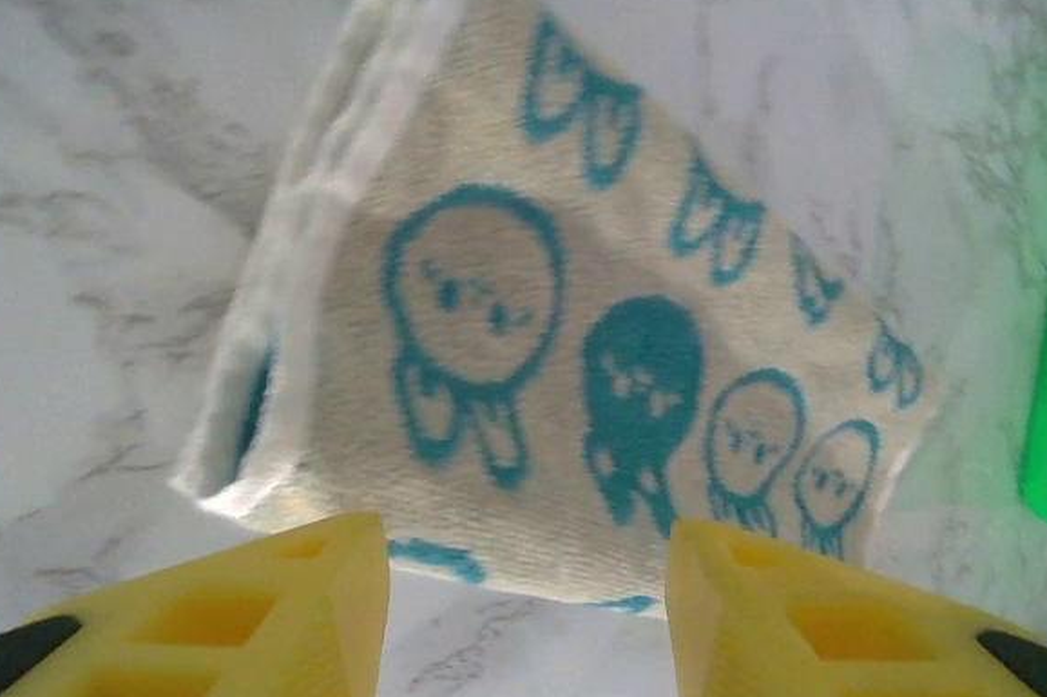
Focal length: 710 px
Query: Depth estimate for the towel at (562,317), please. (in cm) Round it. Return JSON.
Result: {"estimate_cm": 17}
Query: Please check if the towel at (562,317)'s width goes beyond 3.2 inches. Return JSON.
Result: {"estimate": true}
